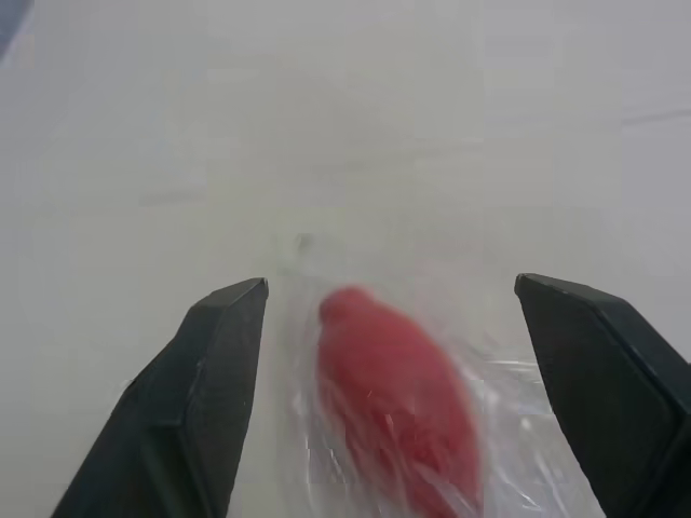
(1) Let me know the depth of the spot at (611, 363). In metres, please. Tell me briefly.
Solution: It's 0.066 m away.
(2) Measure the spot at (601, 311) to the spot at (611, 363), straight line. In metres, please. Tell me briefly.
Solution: My estimate is 0.009 m.
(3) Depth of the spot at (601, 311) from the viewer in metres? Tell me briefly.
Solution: Its depth is about 0.070 m.
